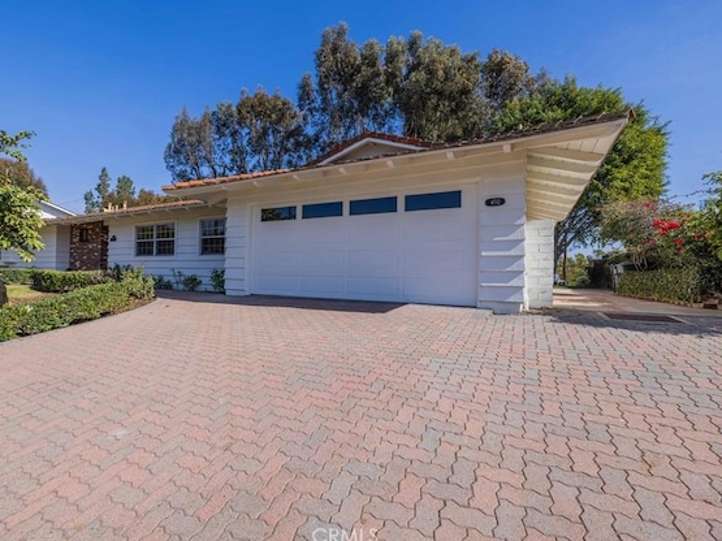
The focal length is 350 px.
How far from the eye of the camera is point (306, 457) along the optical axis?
223 centimetres

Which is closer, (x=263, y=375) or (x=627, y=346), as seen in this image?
(x=263, y=375)

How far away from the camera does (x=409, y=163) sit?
24.2ft

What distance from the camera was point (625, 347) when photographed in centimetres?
456

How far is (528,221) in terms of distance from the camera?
452 inches

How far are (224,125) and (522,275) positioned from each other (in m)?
24.2

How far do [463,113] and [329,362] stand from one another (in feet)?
66.3

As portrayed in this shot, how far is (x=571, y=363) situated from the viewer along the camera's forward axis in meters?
3.97

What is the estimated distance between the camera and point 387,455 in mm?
2251

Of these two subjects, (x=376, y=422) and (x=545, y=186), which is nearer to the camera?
(x=376, y=422)

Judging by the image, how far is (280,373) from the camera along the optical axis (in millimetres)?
3709

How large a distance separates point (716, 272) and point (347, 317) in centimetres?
996

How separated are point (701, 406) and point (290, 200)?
8.34 metres

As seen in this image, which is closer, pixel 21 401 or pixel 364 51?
pixel 21 401

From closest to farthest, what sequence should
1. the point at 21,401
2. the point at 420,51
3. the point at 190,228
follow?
the point at 21,401 < the point at 190,228 < the point at 420,51

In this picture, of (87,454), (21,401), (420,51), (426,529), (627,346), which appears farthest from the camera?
(420,51)

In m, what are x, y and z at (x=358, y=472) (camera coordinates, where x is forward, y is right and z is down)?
(2.08, -0.02, 1.20)

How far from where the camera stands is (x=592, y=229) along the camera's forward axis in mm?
22792

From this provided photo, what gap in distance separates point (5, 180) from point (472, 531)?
396 inches

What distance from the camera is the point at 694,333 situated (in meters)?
5.50

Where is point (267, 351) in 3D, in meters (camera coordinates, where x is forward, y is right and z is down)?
(4.49, -1.24, 1.06)

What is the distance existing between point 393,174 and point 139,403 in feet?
21.5

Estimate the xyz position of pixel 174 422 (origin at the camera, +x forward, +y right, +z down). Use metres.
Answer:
(2.71, -1.50, 1.21)
